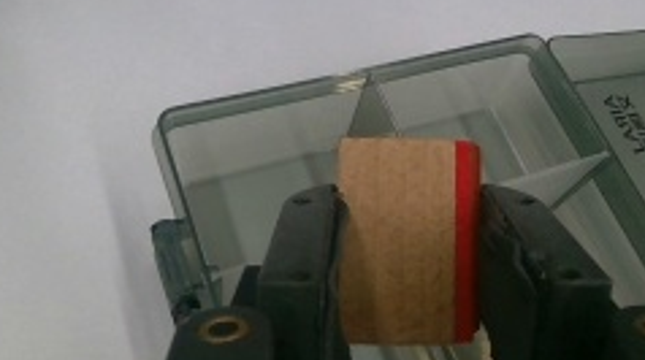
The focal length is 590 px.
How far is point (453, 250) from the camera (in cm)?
8.8
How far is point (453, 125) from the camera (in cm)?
22.6
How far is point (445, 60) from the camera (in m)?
0.19
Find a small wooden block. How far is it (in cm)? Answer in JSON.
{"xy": [410, 177], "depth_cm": 8.7}
